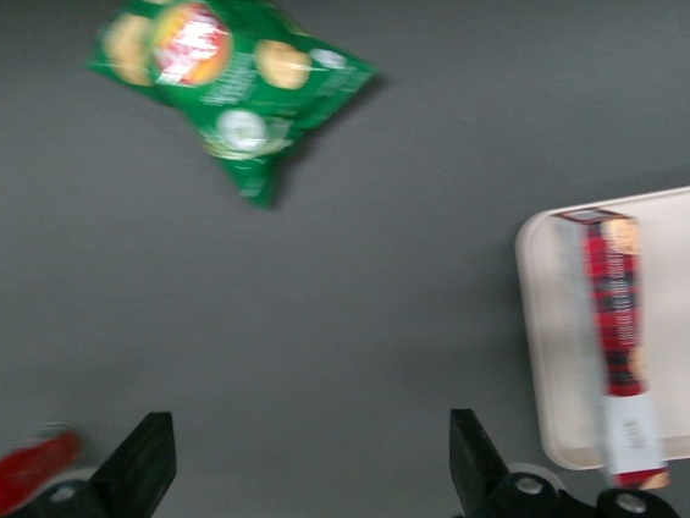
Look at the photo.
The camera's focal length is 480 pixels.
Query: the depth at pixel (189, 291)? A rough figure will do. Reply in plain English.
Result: Looking through the camera, pixel (189, 291) is about 49 centimetres away.
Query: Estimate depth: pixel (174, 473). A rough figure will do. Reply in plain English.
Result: The image puts pixel (174, 473) at a depth of 15 centimetres.
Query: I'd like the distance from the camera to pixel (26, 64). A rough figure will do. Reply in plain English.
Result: From where the picture was taken, pixel (26, 64) is about 48 centimetres away.
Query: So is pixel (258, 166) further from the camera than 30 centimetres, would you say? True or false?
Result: True
